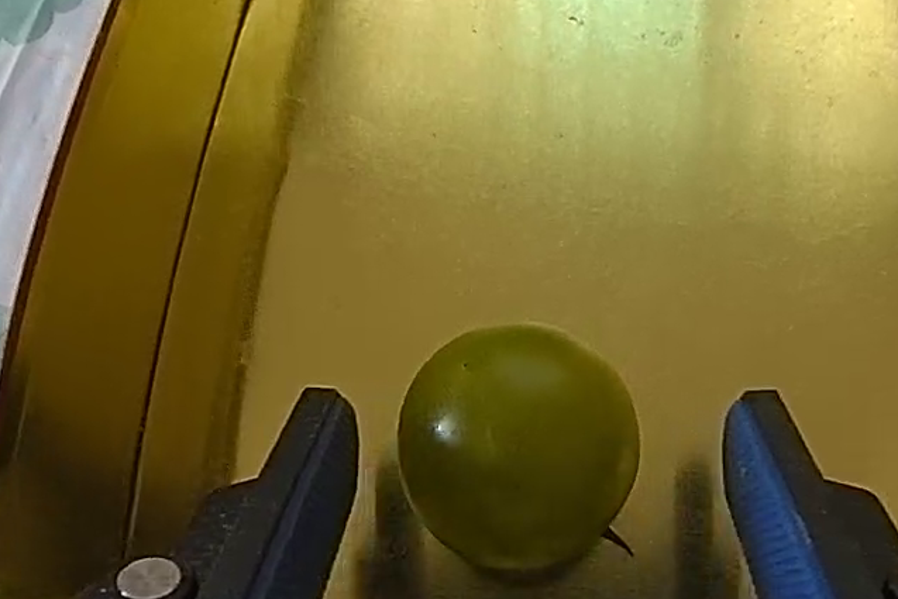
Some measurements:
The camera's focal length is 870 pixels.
> The green tomato at pixel [518, 434] — how wide is it in reality?
The estimated width of the green tomato at pixel [518, 434] is 1.4 inches.
> What distance is the green tomato at pixel [518, 434] from the camera at?
From where the picture was taken, the green tomato at pixel [518, 434] is about 4.5 inches away.
